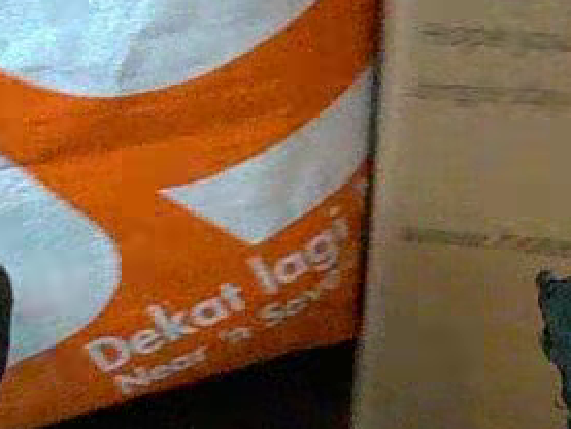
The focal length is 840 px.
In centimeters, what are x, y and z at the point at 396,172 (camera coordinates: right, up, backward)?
(2.8, 1.1, -21.9)

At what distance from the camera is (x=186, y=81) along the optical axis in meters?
0.224

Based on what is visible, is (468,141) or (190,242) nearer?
(468,141)

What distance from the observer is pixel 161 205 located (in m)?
0.248

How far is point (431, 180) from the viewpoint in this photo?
217 millimetres

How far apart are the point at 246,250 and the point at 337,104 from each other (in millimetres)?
55

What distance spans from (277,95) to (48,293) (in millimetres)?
95

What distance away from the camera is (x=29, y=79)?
211 mm

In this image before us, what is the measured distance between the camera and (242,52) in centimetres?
22.6

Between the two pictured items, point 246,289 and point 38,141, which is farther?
point 246,289

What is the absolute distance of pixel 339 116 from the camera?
257 mm

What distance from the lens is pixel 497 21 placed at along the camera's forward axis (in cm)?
18.7

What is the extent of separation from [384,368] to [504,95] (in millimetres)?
105

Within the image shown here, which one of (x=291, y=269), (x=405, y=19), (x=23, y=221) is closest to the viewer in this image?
(x=405, y=19)

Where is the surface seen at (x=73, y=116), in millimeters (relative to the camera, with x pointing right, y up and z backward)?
(-58, 27, -221)

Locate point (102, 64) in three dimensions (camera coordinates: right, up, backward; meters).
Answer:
(-0.048, 0.039, -0.214)

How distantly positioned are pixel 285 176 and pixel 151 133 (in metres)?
0.047

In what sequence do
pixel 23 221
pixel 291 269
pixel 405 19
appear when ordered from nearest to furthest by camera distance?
pixel 405 19 < pixel 23 221 < pixel 291 269

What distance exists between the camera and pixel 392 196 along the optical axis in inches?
8.86

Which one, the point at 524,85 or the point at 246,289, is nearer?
the point at 524,85

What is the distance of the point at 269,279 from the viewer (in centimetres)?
27.9

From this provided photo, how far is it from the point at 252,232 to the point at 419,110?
0.264ft

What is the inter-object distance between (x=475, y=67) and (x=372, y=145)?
8.1 cm
